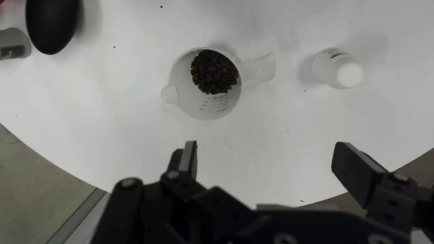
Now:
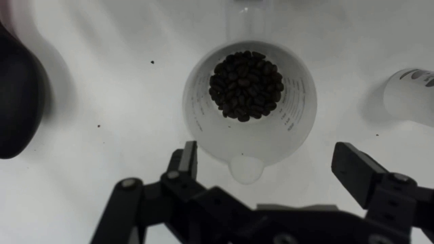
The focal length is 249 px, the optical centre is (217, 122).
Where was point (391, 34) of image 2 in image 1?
[323, 24]
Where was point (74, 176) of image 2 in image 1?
[89, 81]
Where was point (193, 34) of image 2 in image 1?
out of view
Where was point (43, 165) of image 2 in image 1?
[68, 69]
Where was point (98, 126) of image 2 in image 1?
[114, 47]
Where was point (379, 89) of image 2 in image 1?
[310, 60]
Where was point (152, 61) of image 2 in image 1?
[161, 6]
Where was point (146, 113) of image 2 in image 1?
[150, 45]
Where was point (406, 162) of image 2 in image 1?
[318, 115]
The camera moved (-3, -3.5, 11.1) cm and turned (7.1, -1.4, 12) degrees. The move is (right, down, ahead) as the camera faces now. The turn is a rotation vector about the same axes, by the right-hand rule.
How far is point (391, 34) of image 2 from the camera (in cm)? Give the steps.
Same point in image 1: (323, 24)
Lens distortion: small
With the camera's turn undone = (323, 24) rotated by (-7.1, 1.4, -12) degrees = (306, 38)
Shift in x = 306 - 391 = -85 px
Pixels from centre = 306 - 217 = 89 px
Depth = (focal length * move right - pixels from centre * move ahead) / shift = (249 * (-3) - 89 * 11.1) / (-85) = (-747 - 987.9) / (-85) = -1734.9 / (-85) = 20.4 cm
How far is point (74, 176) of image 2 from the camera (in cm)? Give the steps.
Same point in image 1: (89, 81)
Lens distortion: small
With the camera's turn undone = (89, 81) rotated by (-7.1, 1.4, -12) degrees = (95, 139)
Shift in y = 139 - 176 = -37 px
Pixels from centre = 139 - 122 = 17 px
Depth = (focal length * move down - pixels from centre * move ahead) / shift = (249 * (-3.5) - 17 * 11.1) / (-37) = (-871.5 - 188.7) / (-37) = -1060.2 / (-37) = 28.7 cm
